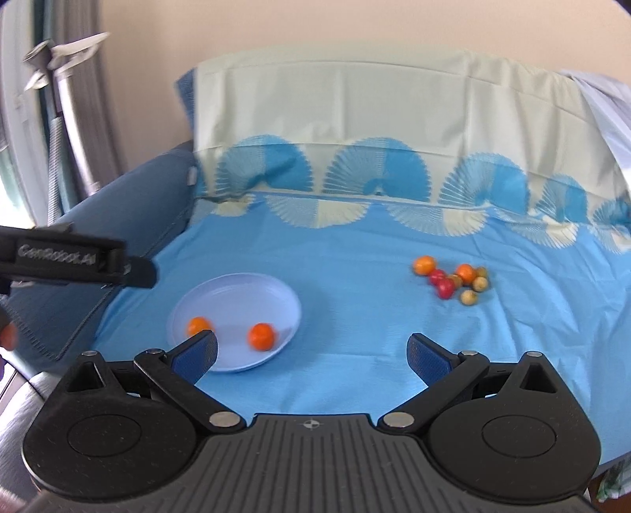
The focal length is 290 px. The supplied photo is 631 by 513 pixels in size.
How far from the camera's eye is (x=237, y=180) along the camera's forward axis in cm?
72.1

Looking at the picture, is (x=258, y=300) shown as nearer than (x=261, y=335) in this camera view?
No

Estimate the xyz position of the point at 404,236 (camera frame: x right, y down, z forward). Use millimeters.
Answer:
(186, -59, 588)

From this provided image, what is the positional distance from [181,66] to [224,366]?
3.048 ft

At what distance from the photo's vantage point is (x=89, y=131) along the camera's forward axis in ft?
2.432

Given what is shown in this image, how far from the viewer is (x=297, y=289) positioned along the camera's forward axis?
0.482m

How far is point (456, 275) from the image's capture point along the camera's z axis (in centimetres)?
46.2

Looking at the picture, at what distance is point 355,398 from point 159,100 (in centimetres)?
106.2

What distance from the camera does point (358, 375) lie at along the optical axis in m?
0.344

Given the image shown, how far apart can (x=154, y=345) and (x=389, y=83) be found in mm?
720

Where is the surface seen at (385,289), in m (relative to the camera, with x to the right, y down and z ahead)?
(0.116, 0.039, 0.470)

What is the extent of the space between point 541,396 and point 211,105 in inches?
32.34

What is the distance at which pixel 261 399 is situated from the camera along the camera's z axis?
0.319 meters

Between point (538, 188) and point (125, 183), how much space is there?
1.021 meters

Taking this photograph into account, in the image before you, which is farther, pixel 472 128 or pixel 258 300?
pixel 472 128

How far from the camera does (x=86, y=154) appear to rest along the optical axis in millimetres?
681

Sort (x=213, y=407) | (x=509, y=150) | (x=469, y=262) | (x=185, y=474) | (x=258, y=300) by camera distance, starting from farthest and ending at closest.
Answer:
(x=509, y=150), (x=469, y=262), (x=258, y=300), (x=213, y=407), (x=185, y=474)

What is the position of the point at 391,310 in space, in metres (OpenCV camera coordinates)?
(0.117, 0.068, 0.430)

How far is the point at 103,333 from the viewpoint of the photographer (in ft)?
1.291

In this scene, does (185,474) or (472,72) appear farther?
(472,72)

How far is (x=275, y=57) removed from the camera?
594 millimetres

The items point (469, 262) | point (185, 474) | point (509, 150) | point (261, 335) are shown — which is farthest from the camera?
point (509, 150)

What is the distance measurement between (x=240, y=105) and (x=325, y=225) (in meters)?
0.378
